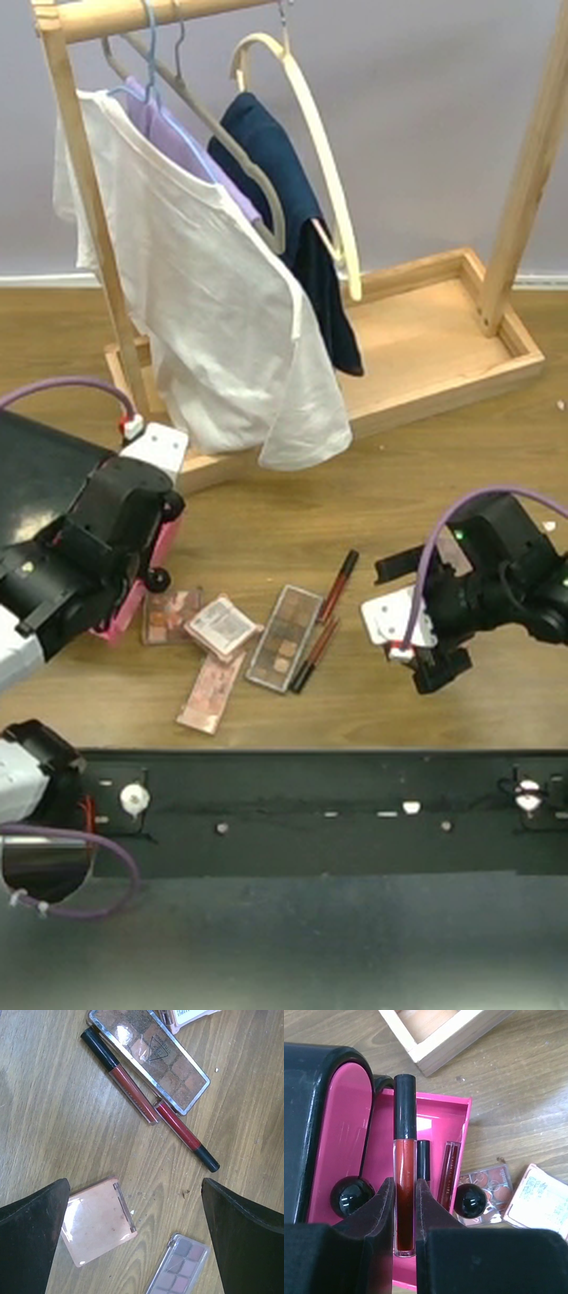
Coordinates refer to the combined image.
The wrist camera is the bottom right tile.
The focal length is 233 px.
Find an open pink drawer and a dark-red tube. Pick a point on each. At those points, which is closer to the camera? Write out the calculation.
Open pink drawer: at (445, 1111), depth ~ 21.5 cm
Dark-red tube: at (404, 1158), depth ~ 12.9 cm
Comparison: 12.9 < 21.5
Answer: dark-red tube
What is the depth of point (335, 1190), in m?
0.152
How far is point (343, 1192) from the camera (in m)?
0.150
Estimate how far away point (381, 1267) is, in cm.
7.8
